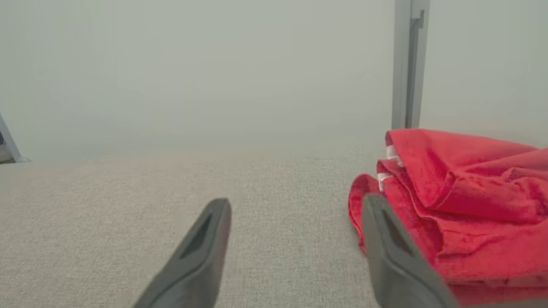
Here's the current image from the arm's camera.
Q: distance between point [446, 34] and point [107, 56] in centimeters? Leave out the unit. -> 78
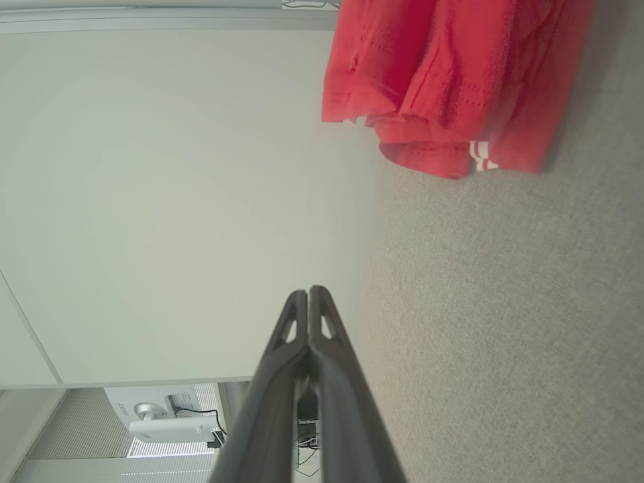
Q: distance between point [452, 296] and point [443, 441] in centimeters? Leave out the unit. -> 12
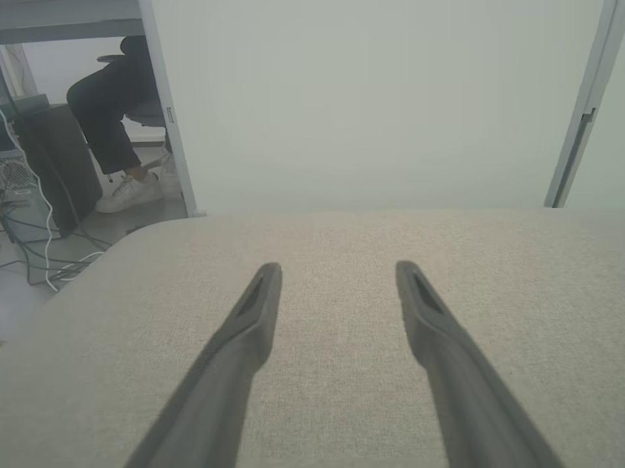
Q: distance between point [336, 361] and point [396, 436] in centimeters? Leave out the unit. -> 7
